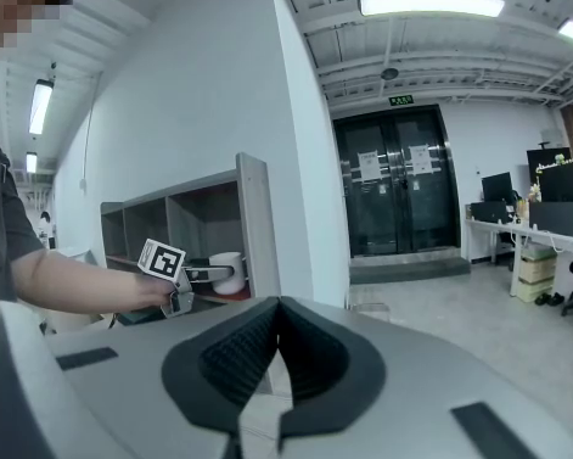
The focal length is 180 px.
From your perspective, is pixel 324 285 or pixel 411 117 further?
pixel 411 117

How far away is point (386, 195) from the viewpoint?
276.8cm

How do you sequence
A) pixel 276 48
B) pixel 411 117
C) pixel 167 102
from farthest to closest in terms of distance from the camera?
pixel 411 117 > pixel 167 102 > pixel 276 48

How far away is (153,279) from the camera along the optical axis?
318 mm

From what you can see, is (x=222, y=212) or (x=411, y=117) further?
(x=411, y=117)

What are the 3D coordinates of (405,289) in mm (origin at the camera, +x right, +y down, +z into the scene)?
(1606, 835, 2241)

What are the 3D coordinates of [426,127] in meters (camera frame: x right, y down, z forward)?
(2.363, -1.622, 2.360)

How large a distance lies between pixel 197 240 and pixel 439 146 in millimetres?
3594

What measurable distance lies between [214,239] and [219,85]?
52.7 centimetres

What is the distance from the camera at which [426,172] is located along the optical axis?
2.491 metres

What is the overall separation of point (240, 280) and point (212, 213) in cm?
23.2

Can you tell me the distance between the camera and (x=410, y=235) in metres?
2.721

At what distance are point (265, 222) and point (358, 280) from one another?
105.46 inches

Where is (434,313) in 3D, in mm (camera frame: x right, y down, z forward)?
(1527, 903, 1563)

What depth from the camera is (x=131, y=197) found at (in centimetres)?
75.6

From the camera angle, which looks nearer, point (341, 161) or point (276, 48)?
point (276, 48)

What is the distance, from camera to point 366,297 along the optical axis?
2243 millimetres

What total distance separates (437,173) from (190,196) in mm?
3443

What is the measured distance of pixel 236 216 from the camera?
521mm

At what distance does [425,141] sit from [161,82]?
3.494 m

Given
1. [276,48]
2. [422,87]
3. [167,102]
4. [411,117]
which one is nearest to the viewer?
[276,48]

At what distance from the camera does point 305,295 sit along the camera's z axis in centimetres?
48.0

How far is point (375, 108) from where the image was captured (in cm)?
249.9
